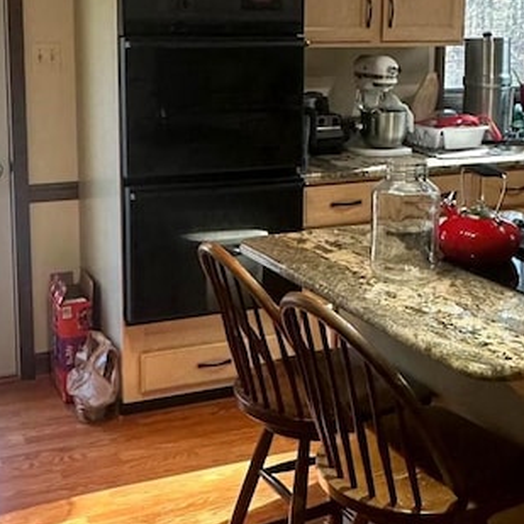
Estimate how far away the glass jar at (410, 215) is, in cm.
254.7
